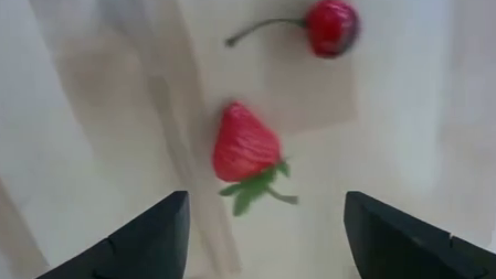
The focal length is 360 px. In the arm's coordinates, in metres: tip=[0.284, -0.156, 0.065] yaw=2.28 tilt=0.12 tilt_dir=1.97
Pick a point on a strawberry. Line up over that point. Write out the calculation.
Strawberry: pixel (246, 143)
Where the gripper would land: (249, 129)
Gap right in the image ≈ -0.001 m
Gap up in the image ≈ -0.007 m
Image right, in the arm's axes = (cos(yaw), sin(yaw)) = (cos(2.28), sin(2.28)) = (-0.651, 0.759)
Image up, in the arm's axes = (-sin(yaw), cos(yaw)) = (-0.759, -0.651)
Move = gap right × image right + gap up × image up = -0.001 × (-0.651, 0.759) + (-0.007) × (-0.759, -0.651) = (0.006, 0.004) m
Target = tip + move = (0.284, -0.156) + (0.006, 0.004) = (0.290, -0.152) m
Length of the move = √(0.006² + 0.004²) = 0.007 m
Already lined up (within 0.02 m)? 0.007 < 0.02, so yes
